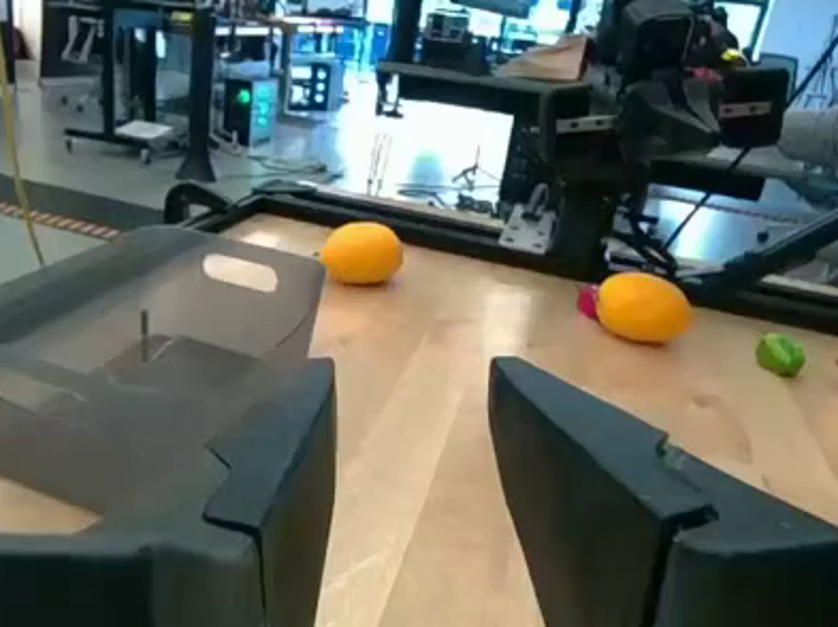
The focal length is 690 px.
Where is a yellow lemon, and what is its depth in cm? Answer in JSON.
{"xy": [365, 252], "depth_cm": 62.3}
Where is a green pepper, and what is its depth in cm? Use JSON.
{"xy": [781, 359], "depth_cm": 55.6}
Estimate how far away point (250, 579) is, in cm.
6.1
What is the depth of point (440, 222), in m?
0.809
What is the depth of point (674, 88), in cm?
53.6
